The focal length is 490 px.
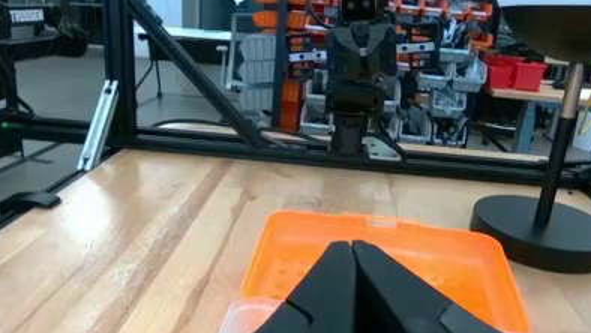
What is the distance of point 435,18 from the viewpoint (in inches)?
85.85

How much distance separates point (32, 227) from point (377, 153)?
0.490 metres

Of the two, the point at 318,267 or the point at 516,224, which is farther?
the point at 516,224

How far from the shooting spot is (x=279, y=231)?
487 millimetres

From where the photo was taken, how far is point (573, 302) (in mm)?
442

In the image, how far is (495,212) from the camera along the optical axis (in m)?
0.572

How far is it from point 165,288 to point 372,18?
385 millimetres

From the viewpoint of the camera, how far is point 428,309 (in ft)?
0.233

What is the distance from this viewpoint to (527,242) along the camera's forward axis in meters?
0.502

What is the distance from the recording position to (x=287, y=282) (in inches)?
17.09

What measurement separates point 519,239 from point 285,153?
37.1 centimetres

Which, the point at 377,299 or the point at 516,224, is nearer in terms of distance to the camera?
the point at 377,299

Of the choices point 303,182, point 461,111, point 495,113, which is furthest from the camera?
point 495,113

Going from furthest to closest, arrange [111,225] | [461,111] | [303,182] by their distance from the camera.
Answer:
[461,111], [303,182], [111,225]

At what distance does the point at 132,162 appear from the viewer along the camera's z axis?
718 millimetres

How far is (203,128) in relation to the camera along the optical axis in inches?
33.67

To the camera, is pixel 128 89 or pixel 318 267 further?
pixel 128 89

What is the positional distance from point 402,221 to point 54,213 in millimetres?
379

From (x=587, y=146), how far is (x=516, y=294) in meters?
3.479

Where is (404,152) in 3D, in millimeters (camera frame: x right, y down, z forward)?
(171, -22, 762)

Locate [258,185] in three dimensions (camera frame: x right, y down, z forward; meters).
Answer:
(-0.050, 0.026, 0.667)

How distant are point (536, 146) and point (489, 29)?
3.241 ft

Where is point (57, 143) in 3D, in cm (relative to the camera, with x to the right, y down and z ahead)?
(-38.5, -3.7, 79.1)
